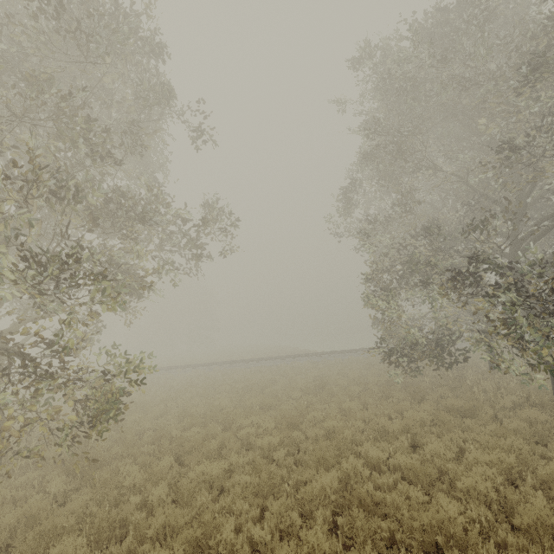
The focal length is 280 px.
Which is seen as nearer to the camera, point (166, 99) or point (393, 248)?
point (166, 99)

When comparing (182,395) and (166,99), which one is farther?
(182,395)

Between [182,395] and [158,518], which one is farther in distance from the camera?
[182,395]

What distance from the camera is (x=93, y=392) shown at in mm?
7172

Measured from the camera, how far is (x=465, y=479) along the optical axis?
5.44m

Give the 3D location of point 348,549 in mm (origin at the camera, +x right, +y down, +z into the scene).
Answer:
(1208, 4607, 4688)

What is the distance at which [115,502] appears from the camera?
20.7ft

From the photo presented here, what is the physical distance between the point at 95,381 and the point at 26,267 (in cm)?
328

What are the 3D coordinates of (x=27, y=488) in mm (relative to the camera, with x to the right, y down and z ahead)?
(-6487, 5498, 7195)

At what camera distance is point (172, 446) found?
8.48 metres

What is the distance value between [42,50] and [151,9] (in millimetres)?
3110

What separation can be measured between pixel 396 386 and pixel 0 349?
15.7m

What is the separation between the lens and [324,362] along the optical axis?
995 inches

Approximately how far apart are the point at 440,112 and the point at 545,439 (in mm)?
12197

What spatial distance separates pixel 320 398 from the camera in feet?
42.9

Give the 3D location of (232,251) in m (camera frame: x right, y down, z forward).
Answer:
(-1.95, -1.12, 12.14)

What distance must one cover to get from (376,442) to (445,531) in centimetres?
395

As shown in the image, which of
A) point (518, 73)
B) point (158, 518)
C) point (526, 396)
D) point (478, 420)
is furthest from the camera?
point (526, 396)

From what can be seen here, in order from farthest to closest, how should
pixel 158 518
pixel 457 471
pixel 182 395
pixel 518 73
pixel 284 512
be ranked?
pixel 182 395 > pixel 518 73 > pixel 457 471 > pixel 284 512 > pixel 158 518

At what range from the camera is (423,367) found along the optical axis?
1234cm

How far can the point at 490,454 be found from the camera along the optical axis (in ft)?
19.9

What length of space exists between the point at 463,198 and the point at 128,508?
15.9m
